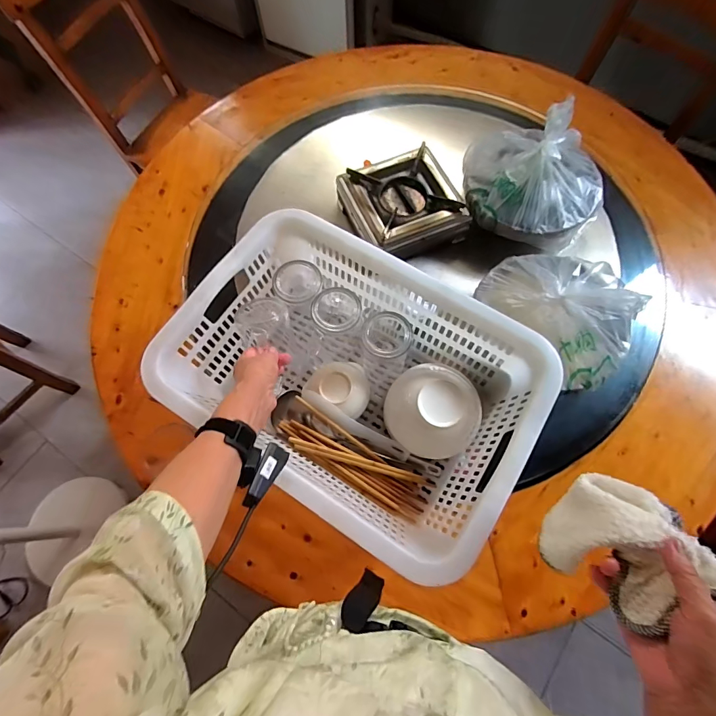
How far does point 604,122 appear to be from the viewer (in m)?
1.00

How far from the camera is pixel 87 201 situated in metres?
1.83

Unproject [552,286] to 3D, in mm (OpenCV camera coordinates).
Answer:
(312, -114, 642)

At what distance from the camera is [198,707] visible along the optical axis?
203mm

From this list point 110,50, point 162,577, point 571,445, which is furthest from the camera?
point 110,50

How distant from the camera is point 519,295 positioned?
26.13 inches

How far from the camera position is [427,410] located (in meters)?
0.61

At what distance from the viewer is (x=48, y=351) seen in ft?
5.29

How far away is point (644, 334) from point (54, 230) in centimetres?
226.8

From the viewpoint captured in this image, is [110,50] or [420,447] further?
[110,50]

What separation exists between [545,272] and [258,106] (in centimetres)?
86.6

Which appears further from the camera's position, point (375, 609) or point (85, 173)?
point (85, 173)

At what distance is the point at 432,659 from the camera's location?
0.33 m

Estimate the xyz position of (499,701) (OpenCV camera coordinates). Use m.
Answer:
(0.109, 0.264, 0.308)

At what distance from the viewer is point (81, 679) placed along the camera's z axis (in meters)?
0.21

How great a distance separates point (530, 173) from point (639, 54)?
880mm

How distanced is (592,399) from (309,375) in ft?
1.68

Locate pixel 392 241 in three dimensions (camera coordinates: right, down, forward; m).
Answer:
(0.065, -0.219, 0.754)

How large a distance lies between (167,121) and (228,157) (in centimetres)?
77.2

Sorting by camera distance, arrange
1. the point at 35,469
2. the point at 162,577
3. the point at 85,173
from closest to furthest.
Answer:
the point at 162,577 → the point at 35,469 → the point at 85,173

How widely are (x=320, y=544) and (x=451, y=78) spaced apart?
1.16 m

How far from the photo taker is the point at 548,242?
766 millimetres

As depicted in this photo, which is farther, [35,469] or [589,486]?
[35,469]
